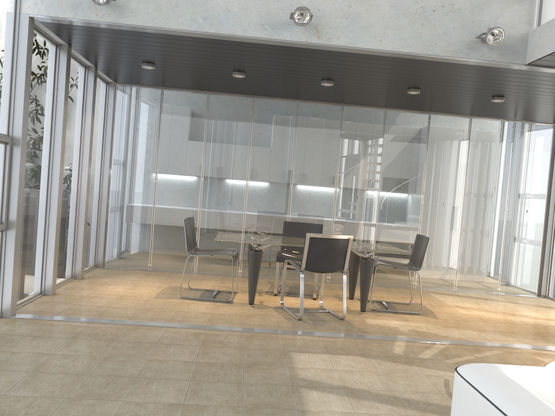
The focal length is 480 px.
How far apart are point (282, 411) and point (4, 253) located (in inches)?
116

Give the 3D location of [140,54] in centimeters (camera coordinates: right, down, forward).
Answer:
(-150, -168, 525)

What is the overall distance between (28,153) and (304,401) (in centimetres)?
352

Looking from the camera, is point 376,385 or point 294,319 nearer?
point 376,385

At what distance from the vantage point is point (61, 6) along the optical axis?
13.9ft

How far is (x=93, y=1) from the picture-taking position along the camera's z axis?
4.08 m

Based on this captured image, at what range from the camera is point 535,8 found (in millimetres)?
4470

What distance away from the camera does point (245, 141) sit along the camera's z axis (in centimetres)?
710

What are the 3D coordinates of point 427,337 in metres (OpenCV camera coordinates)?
(1.49, 1.28, 4.75)

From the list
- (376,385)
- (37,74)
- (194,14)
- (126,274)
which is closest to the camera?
(376,385)

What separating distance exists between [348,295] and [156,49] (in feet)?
12.8

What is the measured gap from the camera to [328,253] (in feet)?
16.6

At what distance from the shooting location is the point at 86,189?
610 cm

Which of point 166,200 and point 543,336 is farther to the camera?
point 166,200

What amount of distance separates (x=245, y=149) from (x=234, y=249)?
1.75m

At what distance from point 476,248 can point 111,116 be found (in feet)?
19.1

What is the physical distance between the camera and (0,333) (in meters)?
3.88

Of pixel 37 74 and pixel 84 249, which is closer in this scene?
pixel 37 74

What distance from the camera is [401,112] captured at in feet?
23.8

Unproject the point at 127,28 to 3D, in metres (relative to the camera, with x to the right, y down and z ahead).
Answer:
(-1.35, -1.62, 4.34)

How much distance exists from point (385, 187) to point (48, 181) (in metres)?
4.62

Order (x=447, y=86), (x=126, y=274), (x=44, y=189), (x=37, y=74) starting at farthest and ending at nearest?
(x=126, y=274)
(x=447, y=86)
(x=44, y=189)
(x=37, y=74)

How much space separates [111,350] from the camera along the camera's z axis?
3.69 m
